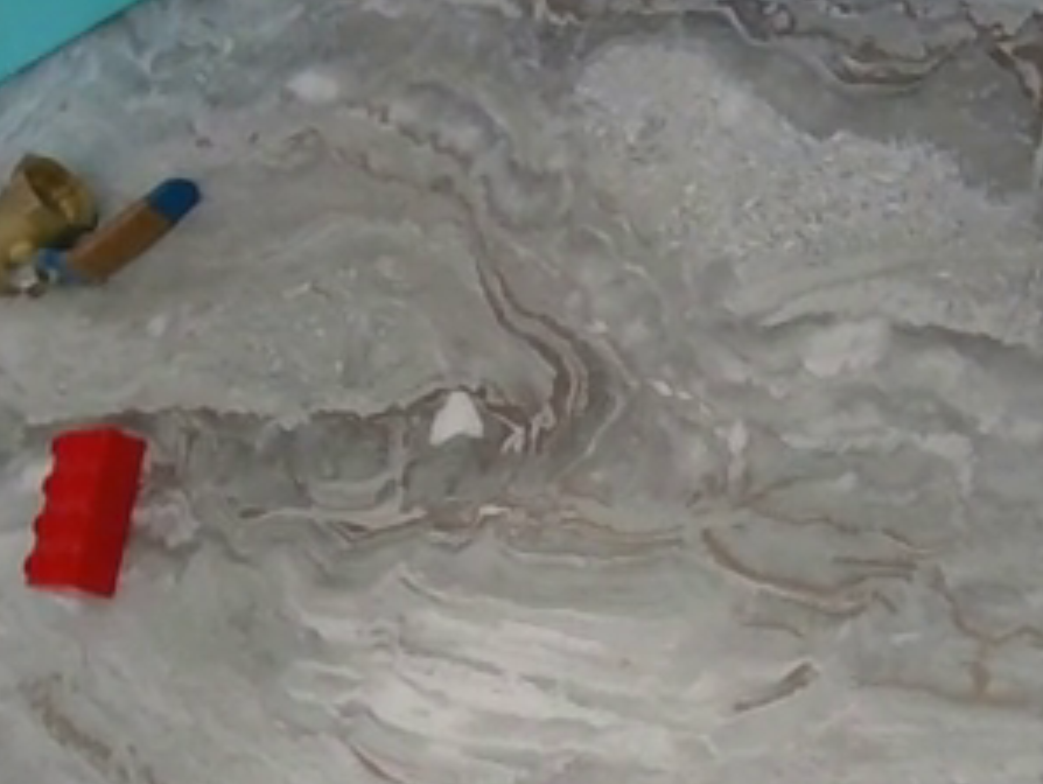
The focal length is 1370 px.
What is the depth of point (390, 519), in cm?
44.5
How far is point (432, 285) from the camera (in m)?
0.463
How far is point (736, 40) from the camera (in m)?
0.411
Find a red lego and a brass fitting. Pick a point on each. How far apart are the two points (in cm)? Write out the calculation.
Red lego: at (96, 460), depth ≈ 51.9 cm
Brass fitting: at (40, 211), depth ≈ 58.1 cm
Offset across the image ≈ 12.0 cm
Depth offset = 58.1 − 51.9 = 6.2 cm
Straight-line distance = √(offset across the image² + depth offset²) = √(12.0² + 6.2²) = 13.5 cm
